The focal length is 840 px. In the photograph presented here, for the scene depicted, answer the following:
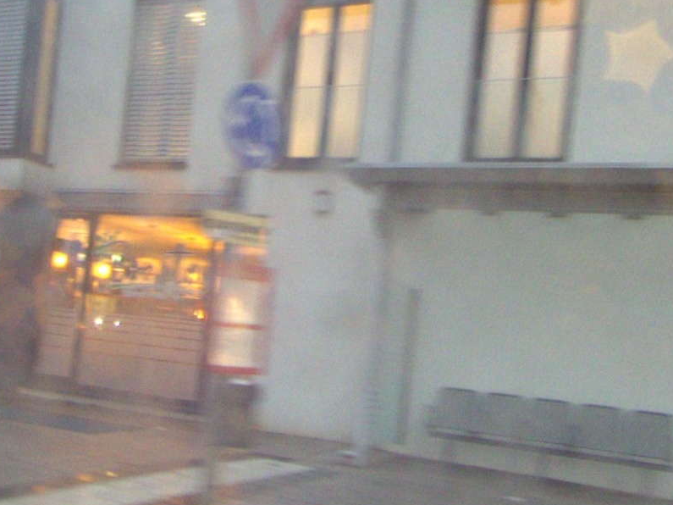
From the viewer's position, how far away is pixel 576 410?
371 inches

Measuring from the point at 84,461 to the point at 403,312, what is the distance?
460cm

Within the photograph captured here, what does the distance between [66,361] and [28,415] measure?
248 centimetres

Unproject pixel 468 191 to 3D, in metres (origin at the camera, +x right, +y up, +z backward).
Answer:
(1.30, 0.57, -8.65)

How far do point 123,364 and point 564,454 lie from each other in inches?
242

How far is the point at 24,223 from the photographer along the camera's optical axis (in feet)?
41.2

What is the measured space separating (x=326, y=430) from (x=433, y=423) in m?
1.36

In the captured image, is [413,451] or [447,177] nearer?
[447,177]

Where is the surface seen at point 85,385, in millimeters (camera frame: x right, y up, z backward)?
(-3717, -1868, -11932)

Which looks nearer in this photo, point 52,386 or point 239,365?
point 239,365

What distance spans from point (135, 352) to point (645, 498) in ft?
22.4

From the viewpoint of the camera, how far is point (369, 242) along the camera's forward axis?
10555 millimetres

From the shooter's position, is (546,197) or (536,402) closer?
(546,197)

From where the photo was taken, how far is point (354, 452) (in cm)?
1013

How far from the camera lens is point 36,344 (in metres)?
12.4

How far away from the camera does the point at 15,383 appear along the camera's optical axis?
12.3 meters

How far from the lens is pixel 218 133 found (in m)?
5.65

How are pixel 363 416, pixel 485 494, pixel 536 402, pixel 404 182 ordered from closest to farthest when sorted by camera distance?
pixel 485 494
pixel 404 182
pixel 536 402
pixel 363 416

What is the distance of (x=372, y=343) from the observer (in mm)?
10384

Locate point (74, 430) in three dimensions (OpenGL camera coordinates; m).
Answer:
(-2.98, -1.92, -9.10)

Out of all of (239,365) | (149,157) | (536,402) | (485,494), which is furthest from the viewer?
(149,157)

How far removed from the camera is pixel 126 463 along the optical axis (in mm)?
7144

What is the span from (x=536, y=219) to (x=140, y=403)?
19.0ft
